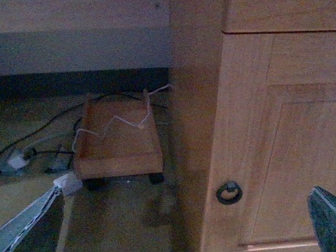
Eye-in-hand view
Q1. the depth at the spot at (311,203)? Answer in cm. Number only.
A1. 10.2

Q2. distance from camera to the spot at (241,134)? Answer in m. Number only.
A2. 0.399

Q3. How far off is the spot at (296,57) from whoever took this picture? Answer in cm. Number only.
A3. 34.4

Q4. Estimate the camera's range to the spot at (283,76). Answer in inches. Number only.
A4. 14.1

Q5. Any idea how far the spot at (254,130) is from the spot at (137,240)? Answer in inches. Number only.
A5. 18.8

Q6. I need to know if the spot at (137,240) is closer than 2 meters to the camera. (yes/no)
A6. yes

